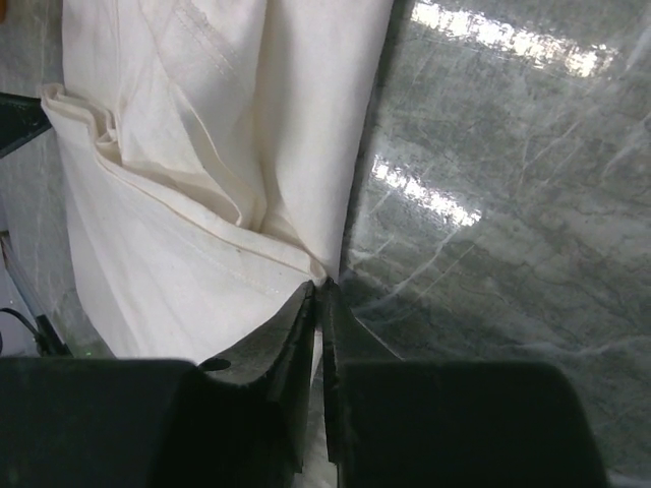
Estimate depth: the spot at (268, 59). Give it in centimeters. Answer in a sentence. The estimated depth of the spot at (268, 59) from the camera is 13.8 centimetres.
How far is the spot at (463, 343) from where the picture was taken, in centimeters? Answer in a sentence. The picture puts the spot at (463, 343) at a depth of 12.1 centimetres.
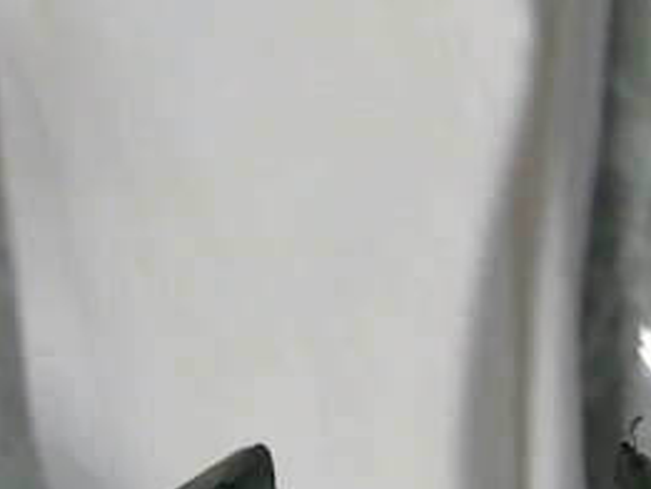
Estimate depth: the spot at (567, 325). Give it in centimeters. Answer in a sentence. The estimated depth of the spot at (567, 325) from the camera is 20.0 centimetres.
How far is the spot at (41, 218) from where the picture was taken, in centimeters? Answer in a sentence. The picture puts the spot at (41, 218) at a depth of 36.3 centimetres.
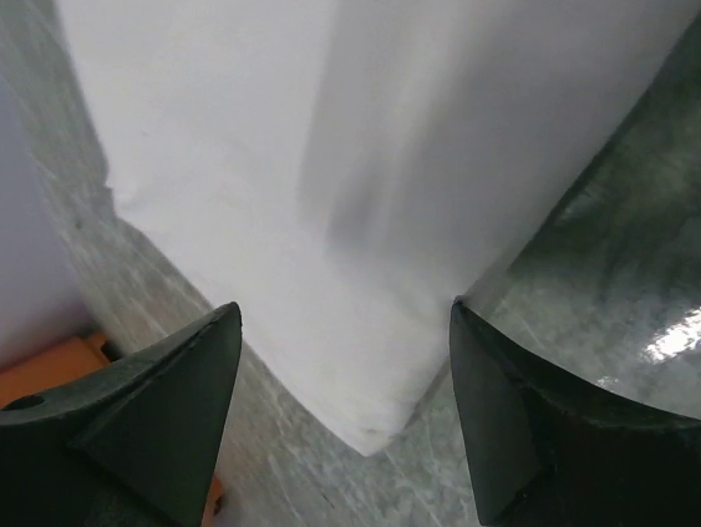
Estimate depth: the spot at (446, 59). Give it in centimeters. Answer in a sentence. The estimated depth of the spot at (446, 59) from the camera is 10.8 centimetres.
How far is the spot at (339, 127) from where the picture was taken, in centimeters? Answer in a sentence. The picture puts the spot at (339, 127) at a depth of 14.1 centimetres.
